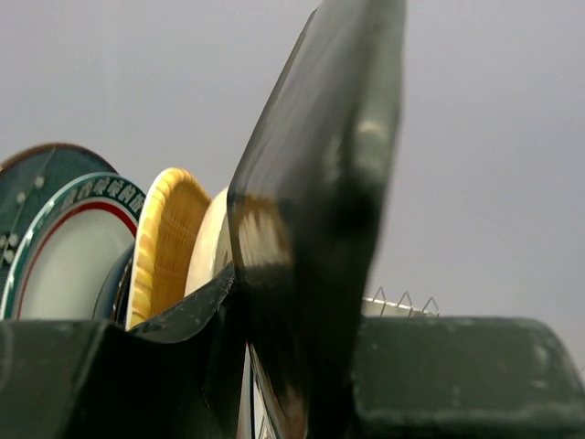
Looking at this photo, what's the depth of the point at (53, 130)? Report lengths in cm. 44.0 centimetres
Calculate the distance from the point at (484, 107) to the point at (53, 130). Report lengths in cm. 52.5 centimetres
Estimate the camera's range to the point at (182, 208). Report lengths in cm. 22.5 centimetres
Can you tell how far the point at (502, 144) is from the camera? Report lengths in cm. 44.2 centimetres
I wonder if the point at (25, 371) is further away from the camera than the point at (145, 93). no
The point at (533, 122) is how far from the camera? Report lengths in cm. 42.9 centimetres
I want to know how far the point at (502, 144) is from the point at (145, 93). Report lengths in cm. 43.9 centimetres
How far away from the viewer does the point at (484, 107) sit? Report lengths in cm. 42.3 centimetres
